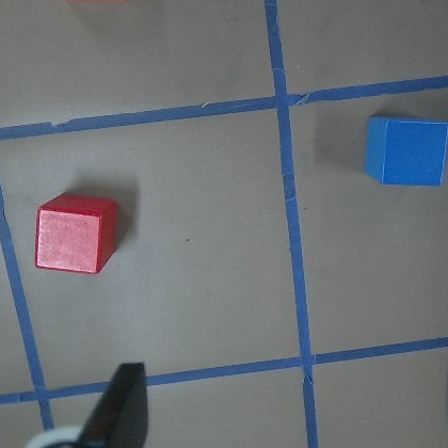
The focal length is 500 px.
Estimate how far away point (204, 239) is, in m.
0.432
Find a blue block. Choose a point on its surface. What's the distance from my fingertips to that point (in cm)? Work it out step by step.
Where the fingertips would meet: at (293, 370), depth ~ 16.0 cm
Blue block: at (405, 148), depth ~ 37.4 cm
Forward = object depth - fingertip depth = 37.4 - 16.0 = 21.4 cm
Right of the fingertips ~ 10.0 cm
Down from the fingertips ~ -9.0 cm
Straight-line distance = sqrt(forward**2 + right**2 + down**2) = sqrt(21.4**2 + 10.0**2 + (-9.0)**2) = 25.3 cm
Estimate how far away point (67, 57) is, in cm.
39.6
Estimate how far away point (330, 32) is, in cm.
40.2
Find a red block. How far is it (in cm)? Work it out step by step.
Location: (76, 224)
Edge pixels: (36, 230), (114, 237)
Size in pixels = sqrt((114 - 36)**2 + (237 - 230)**2) = 78 px
True size ~ 6.3 cm
Depth = focal length * true size / size in pixels = 500 * 6.3 / 78 = 40.4 cm
